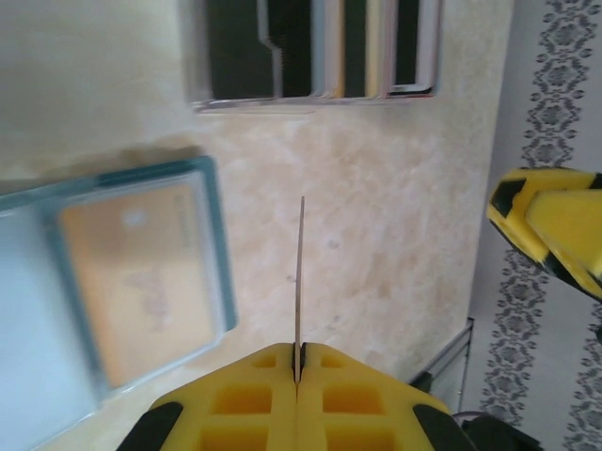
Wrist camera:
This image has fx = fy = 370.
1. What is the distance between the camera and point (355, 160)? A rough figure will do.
Looks like 31 cm.
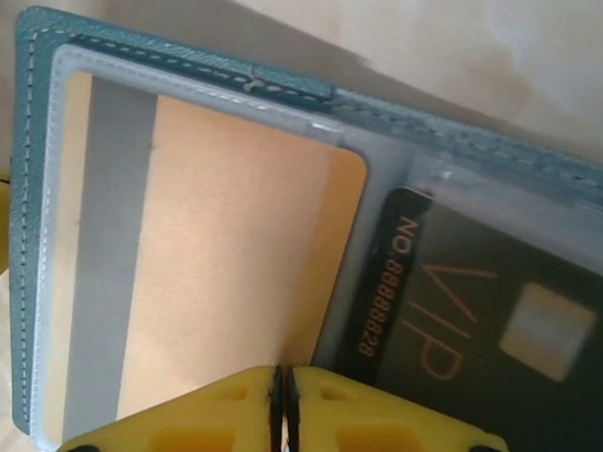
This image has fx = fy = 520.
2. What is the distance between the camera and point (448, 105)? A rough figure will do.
Looks like 8 cm.
